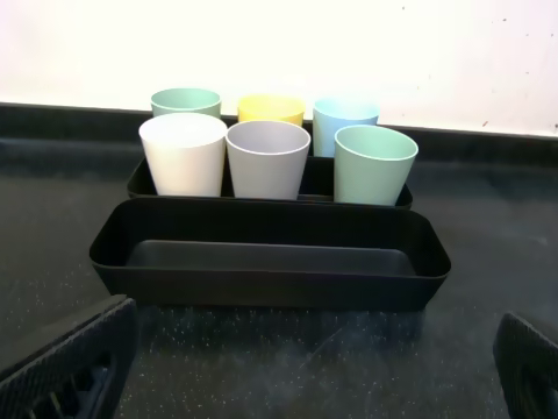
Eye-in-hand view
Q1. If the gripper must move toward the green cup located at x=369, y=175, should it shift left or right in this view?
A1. right

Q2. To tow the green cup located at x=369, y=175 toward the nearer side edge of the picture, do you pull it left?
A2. no

